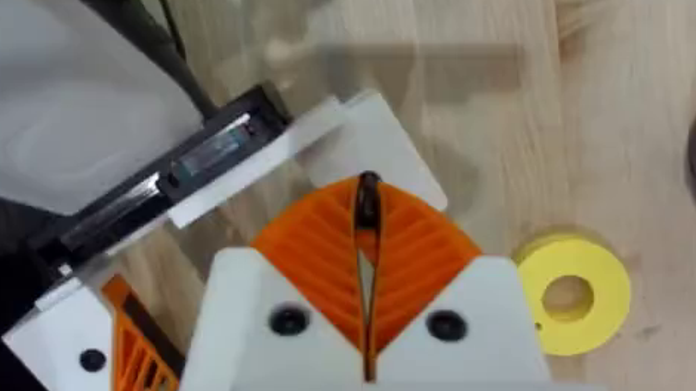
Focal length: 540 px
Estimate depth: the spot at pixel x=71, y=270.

21.1 centimeters

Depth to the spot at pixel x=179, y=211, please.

19.0 centimeters

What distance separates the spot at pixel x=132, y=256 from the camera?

40.3 centimeters

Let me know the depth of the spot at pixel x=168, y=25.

36.0 centimeters

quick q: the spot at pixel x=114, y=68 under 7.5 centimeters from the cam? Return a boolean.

False

